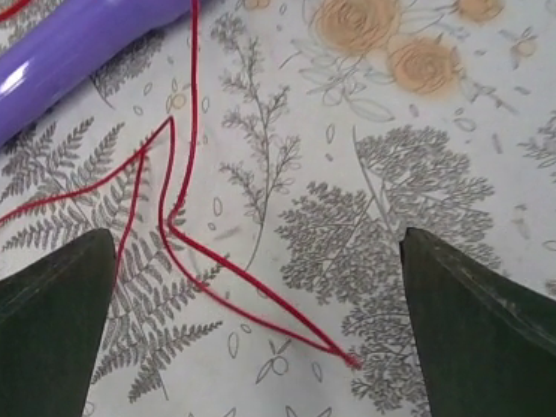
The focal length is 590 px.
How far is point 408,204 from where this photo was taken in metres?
0.243

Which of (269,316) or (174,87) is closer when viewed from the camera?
(269,316)

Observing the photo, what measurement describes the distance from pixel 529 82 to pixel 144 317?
19.1cm

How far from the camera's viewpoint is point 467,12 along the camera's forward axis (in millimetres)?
261

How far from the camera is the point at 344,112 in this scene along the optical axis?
260mm

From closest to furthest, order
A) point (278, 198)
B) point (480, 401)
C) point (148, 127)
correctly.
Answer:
point (480, 401) → point (278, 198) → point (148, 127)

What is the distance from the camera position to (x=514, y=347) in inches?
3.40

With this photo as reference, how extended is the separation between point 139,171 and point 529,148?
0.171 metres

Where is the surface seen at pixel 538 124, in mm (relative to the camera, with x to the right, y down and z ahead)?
(107, -34, 240)

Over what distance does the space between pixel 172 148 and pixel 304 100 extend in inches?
2.57

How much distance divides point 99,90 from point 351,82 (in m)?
0.128

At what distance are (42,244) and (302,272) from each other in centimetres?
12.5

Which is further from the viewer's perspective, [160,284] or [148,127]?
[148,127]

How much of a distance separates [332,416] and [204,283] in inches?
2.91

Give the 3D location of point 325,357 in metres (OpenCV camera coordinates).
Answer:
(0.018, 0.058, 0.232)

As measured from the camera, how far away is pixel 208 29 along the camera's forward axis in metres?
0.289

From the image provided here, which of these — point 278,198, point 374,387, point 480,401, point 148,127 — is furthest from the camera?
point 148,127

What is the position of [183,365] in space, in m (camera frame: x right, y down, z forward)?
(-0.039, 0.064, 0.243)

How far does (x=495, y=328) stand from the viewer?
0.307 ft

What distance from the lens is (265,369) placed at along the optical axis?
0.236m

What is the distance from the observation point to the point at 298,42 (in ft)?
0.906

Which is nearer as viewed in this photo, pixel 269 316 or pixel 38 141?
pixel 269 316

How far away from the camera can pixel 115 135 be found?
28.3cm
